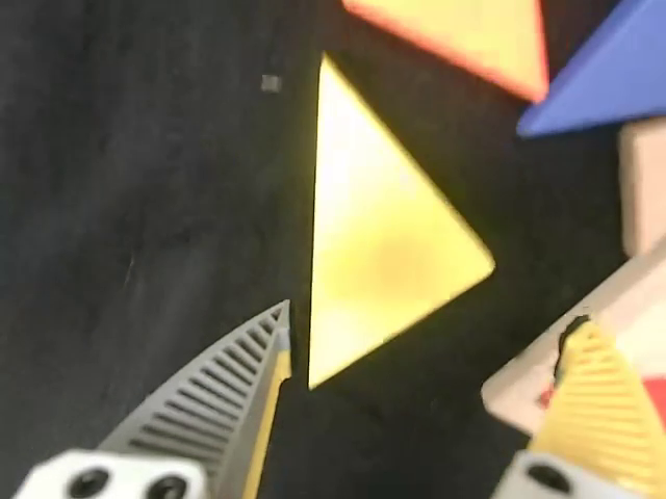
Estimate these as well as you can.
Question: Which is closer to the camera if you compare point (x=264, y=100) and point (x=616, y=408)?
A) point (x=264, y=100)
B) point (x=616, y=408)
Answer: B) point (x=616, y=408)

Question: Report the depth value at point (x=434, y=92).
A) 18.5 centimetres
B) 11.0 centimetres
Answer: B) 11.0 centimetres

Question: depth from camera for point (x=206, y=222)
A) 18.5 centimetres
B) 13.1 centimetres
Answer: B) 13.1 centimetres

